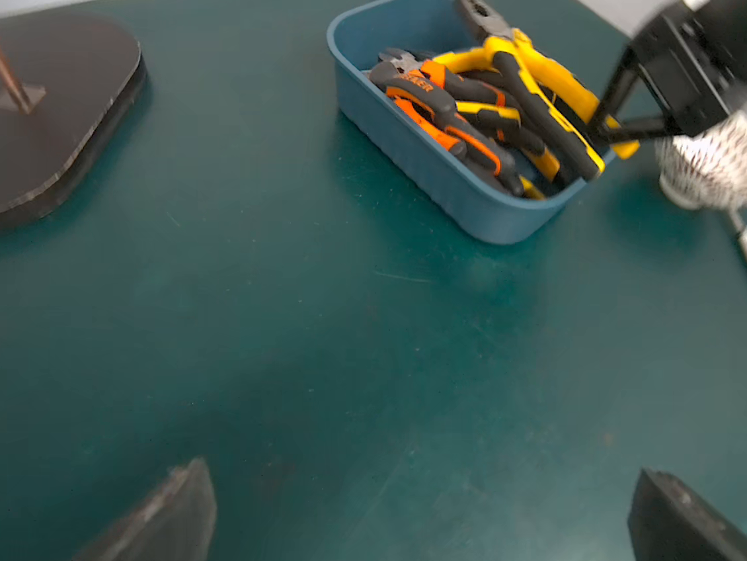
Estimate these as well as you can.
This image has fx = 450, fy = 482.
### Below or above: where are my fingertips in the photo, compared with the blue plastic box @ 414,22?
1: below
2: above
1

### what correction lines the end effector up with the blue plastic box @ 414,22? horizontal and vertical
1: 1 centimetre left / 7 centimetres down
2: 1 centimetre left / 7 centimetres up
2

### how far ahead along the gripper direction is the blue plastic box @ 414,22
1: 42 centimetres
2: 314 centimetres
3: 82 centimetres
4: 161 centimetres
1

